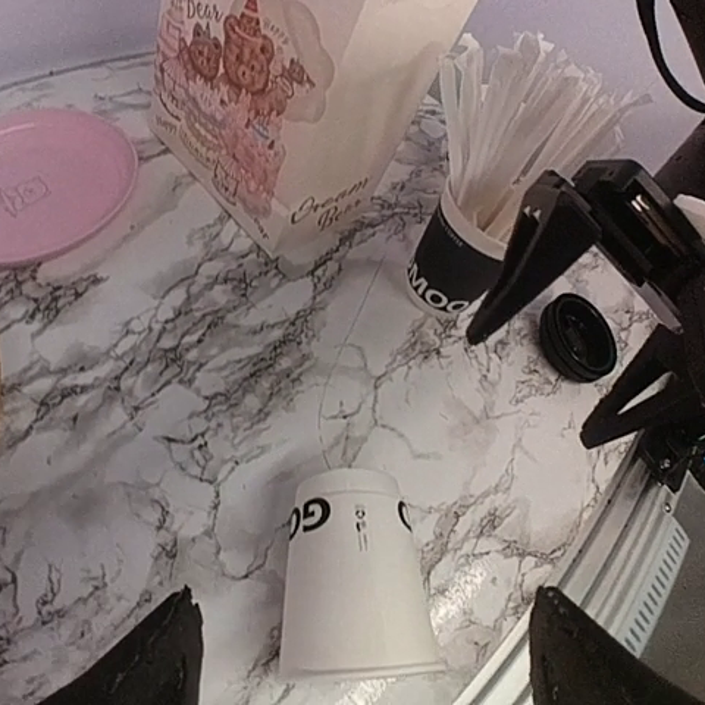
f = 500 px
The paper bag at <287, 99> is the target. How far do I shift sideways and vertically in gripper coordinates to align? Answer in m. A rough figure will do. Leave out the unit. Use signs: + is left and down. (+0.05, -0.12)
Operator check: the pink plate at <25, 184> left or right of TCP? left
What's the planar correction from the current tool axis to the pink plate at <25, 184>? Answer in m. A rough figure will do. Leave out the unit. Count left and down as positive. (+0.29, -0.08)
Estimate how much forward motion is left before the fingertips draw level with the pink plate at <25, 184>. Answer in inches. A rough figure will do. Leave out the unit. 12
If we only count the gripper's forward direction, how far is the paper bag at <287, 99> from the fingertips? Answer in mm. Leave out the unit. 277
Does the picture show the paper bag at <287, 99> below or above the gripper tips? above
